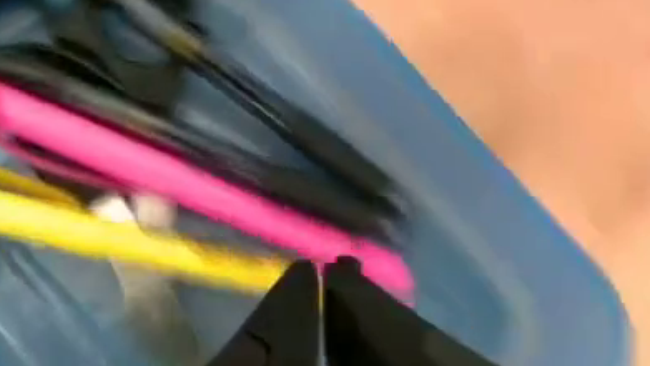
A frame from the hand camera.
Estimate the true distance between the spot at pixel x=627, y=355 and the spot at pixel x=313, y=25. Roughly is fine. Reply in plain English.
The Euclidean distance from the spot at pixel x=627, y=355 to the spot at pixel x=313, y=25 measures 17 cm.
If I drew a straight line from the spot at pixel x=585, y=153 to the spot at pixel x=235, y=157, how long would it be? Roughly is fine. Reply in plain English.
Measured in 3D, the distance from the spot at pixel x=585, y=153 to the spot at pixel x=235, y=157 is 15 cm.
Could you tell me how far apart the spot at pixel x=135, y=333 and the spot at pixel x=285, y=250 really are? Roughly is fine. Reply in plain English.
The direct distance between the spot at pixel x=135, y=333 and the spot at pixel x=285, y=250 works out to 6 cm.
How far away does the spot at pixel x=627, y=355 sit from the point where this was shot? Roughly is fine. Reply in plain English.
Measured from the camera, the spot at pixel x=627, y=355 is 22 cm away.
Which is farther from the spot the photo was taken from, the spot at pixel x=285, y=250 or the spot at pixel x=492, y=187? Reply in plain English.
Of the spot at pixel x=285, y=250 and the spot at pixel x=492, y=187, the more distant from the viewpoint is the spot at pixel x=492, y=187.
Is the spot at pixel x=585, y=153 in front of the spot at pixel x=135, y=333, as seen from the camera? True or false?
False
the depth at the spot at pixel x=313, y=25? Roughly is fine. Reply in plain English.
The estimated depth of the spot at pixel x=313, y=25 from the camera is 20 cm.
